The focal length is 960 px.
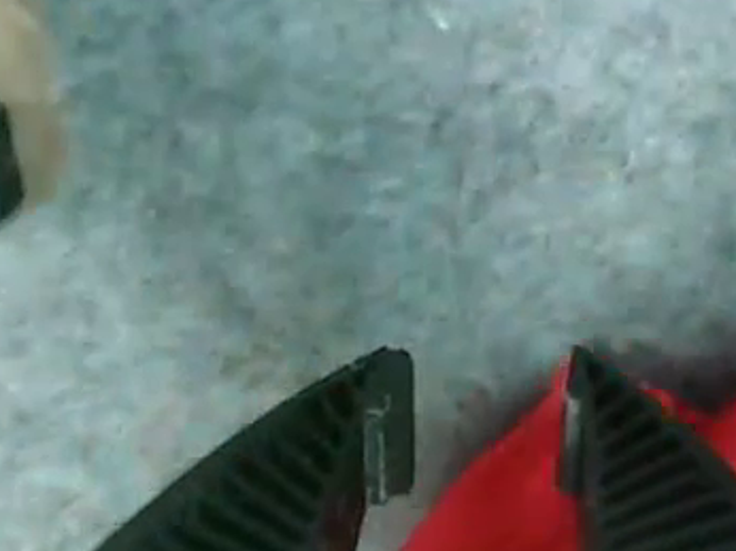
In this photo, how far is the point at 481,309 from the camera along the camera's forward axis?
5.07 inches

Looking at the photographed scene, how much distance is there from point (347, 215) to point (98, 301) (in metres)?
0.037

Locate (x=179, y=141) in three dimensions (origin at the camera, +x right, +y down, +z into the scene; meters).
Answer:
(-0.023, -0.017, 0.120)

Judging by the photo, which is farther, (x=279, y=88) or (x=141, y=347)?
(x=141, y=347)

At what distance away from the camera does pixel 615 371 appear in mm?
121

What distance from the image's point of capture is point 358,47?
111mm

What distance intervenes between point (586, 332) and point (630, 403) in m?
0.017

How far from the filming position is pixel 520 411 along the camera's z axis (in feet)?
0.450

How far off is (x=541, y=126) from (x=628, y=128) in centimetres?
1.1

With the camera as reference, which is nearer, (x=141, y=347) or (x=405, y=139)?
(x=405, y=139)

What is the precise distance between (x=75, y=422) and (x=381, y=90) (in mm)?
71

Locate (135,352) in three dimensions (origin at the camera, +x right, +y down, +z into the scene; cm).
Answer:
(-3.2, 1.1, 13.9)

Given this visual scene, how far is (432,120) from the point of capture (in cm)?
11.5

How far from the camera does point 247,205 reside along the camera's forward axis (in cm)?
12.4

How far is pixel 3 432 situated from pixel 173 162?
5.5 centimetres

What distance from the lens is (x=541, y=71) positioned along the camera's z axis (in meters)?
0.110

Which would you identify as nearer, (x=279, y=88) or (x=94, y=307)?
(x=279, y=88)

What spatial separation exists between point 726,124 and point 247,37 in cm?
5.8

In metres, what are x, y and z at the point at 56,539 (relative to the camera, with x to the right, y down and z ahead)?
(-0.049, 0.042, 0.162)

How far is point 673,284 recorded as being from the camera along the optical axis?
0.123m

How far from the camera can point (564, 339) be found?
130 millimetres
